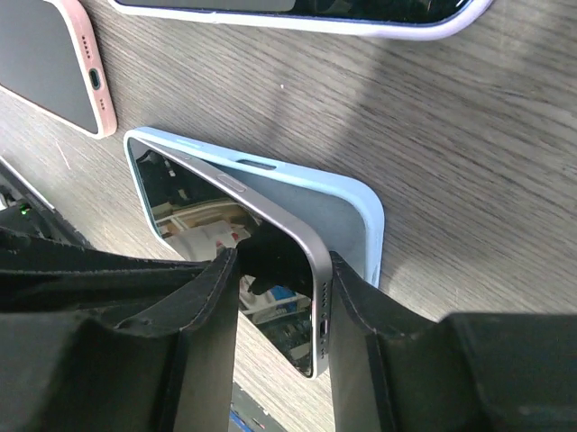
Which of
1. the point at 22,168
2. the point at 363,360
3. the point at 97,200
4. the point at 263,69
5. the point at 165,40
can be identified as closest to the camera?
the point at 363,360

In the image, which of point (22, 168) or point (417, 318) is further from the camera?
point (22, 168)

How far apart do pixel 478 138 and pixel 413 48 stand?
1.19 inches

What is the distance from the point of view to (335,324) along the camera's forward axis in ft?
0.342

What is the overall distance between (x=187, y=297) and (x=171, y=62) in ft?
0.373

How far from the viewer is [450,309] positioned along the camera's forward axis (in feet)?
0.424

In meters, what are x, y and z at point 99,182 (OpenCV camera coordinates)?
(-0.147, -0.026, 0.272)

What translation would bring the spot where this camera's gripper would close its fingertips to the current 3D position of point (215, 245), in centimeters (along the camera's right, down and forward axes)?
(-3.3, -0.4, 2.0)

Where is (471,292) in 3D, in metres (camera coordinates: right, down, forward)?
(0.063, 0.026, 0.120)

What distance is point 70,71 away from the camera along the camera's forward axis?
0.622 feet

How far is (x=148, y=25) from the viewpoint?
15.3 centimetres

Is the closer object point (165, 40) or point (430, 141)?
point (430, 141)

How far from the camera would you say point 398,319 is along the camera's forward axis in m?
0.076

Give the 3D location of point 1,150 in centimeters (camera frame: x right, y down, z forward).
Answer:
(-33.2, -7.5, 40.2)

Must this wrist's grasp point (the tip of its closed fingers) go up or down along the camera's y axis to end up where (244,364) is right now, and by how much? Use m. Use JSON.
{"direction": "down", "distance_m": 0.097}

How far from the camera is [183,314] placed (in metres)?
0.078

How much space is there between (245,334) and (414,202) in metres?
0.170

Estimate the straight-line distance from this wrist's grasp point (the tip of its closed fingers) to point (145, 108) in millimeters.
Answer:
111

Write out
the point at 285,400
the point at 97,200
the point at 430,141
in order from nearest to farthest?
the point at 430,141
the point at 285,400
the point at 97,200

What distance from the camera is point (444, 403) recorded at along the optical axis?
0.041 meters

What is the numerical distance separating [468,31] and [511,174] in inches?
1.54

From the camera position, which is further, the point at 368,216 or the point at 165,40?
the point at 165,40

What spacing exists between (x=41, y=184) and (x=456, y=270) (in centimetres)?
40.9

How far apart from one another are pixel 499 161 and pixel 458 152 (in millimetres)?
11

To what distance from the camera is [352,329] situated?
0.259ft

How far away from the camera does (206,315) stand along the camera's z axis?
0.080 meters

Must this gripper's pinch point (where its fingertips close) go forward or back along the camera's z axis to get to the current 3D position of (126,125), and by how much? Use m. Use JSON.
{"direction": "forward", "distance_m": 0.057}
